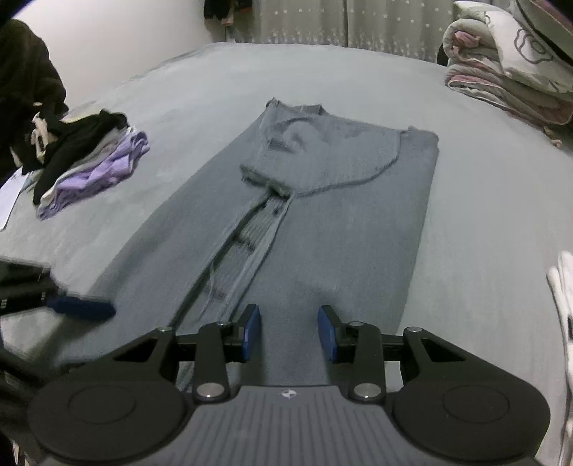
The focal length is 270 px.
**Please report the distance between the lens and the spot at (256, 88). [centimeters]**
53.8

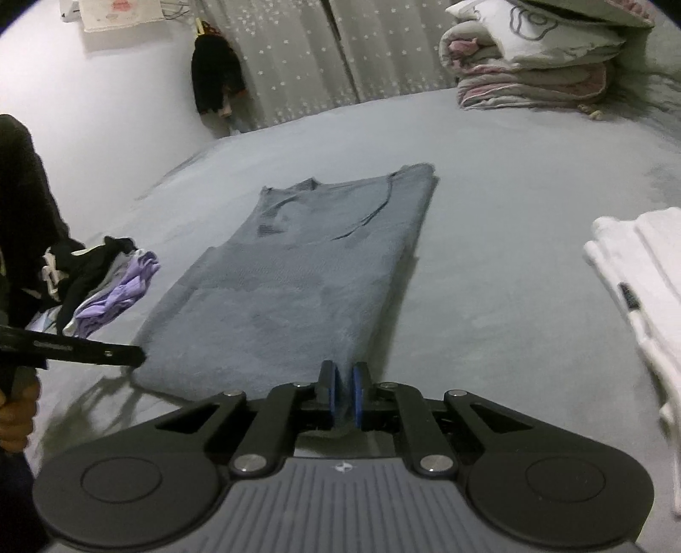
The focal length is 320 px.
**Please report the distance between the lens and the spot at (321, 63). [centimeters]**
202.5

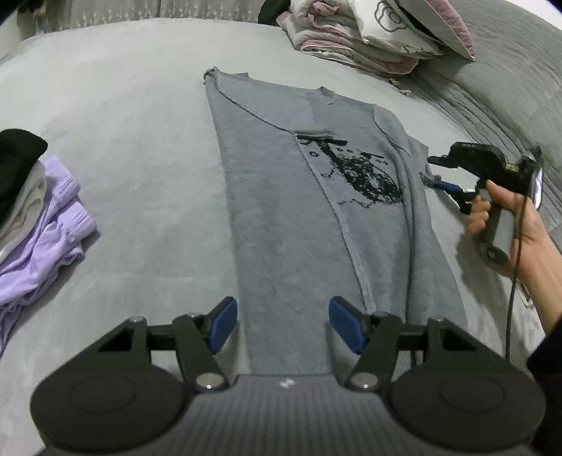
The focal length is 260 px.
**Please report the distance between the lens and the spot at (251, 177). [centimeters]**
24.9

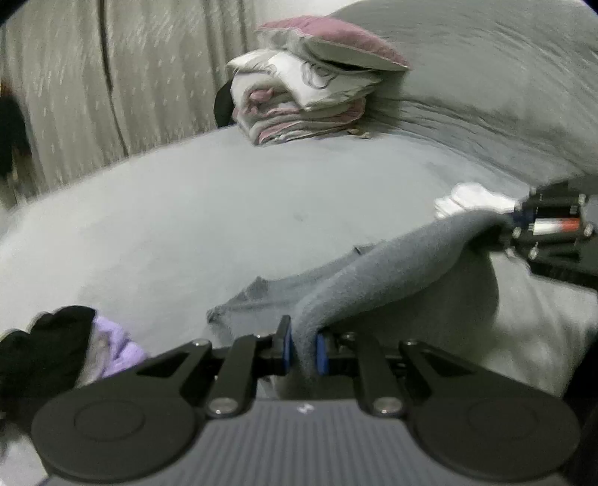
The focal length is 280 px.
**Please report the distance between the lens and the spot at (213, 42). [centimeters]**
179.9

